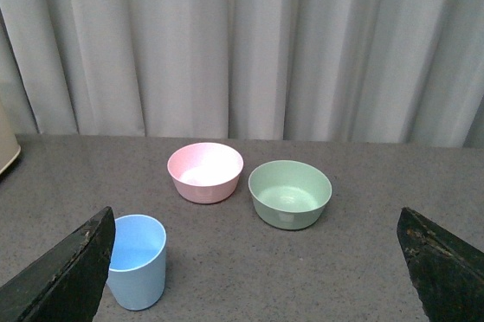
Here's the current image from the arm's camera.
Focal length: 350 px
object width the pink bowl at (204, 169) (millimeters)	114
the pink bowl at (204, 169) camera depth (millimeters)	604
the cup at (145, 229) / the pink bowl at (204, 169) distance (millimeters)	219
